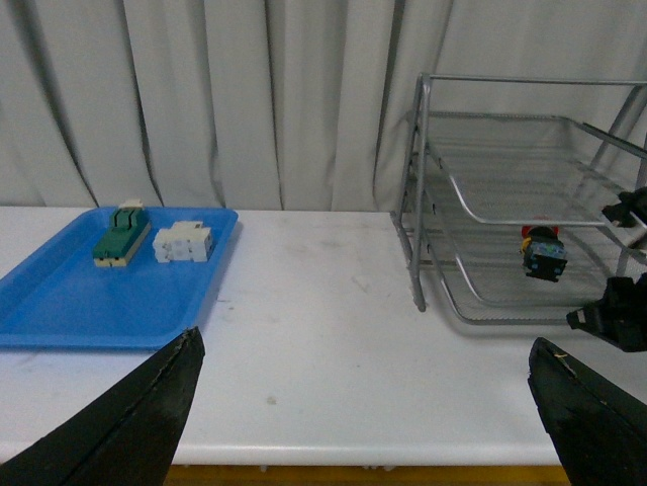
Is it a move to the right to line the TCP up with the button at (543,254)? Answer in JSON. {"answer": true}
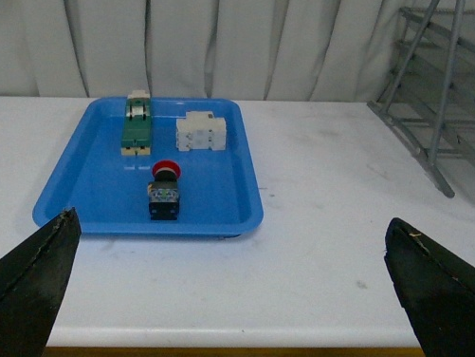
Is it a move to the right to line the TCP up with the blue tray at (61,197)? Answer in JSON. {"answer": false}
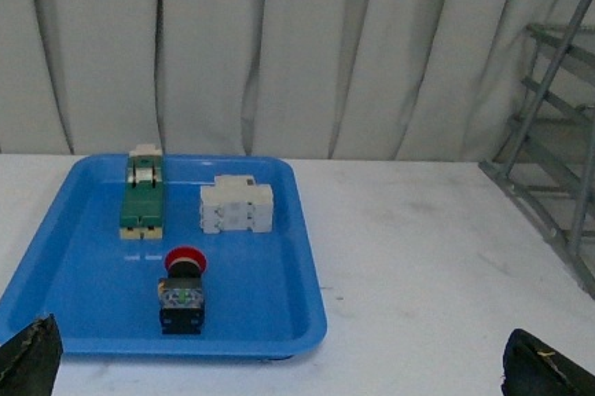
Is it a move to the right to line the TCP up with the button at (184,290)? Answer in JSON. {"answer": false}
